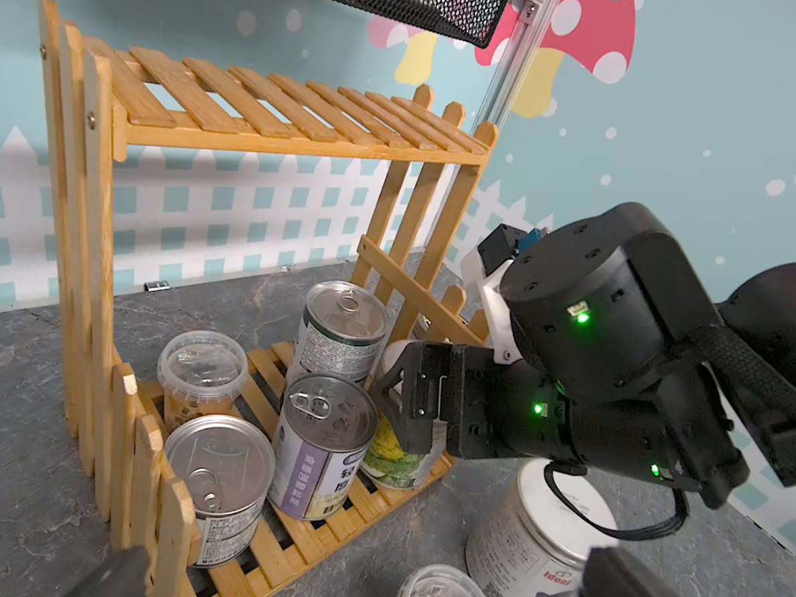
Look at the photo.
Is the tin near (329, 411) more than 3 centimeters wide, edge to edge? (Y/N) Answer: Y
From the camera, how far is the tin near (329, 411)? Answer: Around 34.4 centimeters
